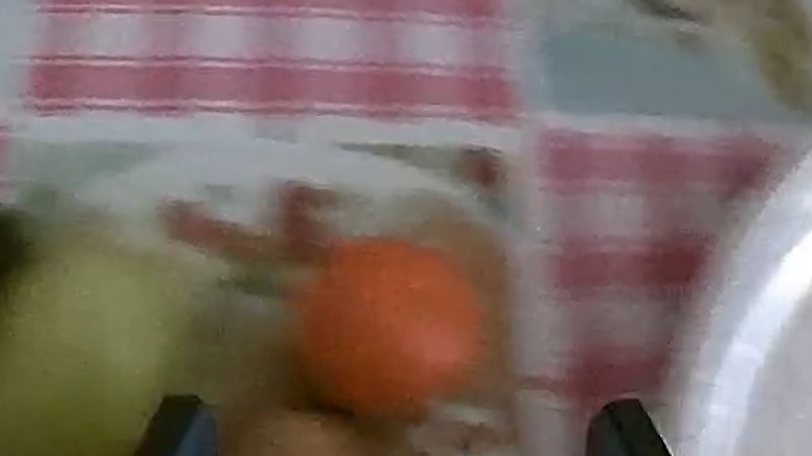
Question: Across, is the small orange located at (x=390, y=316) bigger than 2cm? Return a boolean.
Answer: true

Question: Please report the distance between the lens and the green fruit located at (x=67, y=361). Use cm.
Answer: 14.2cm

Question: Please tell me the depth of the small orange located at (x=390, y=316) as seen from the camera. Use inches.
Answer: 6.3in

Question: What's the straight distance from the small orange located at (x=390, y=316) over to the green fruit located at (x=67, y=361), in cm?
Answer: 6.0cm

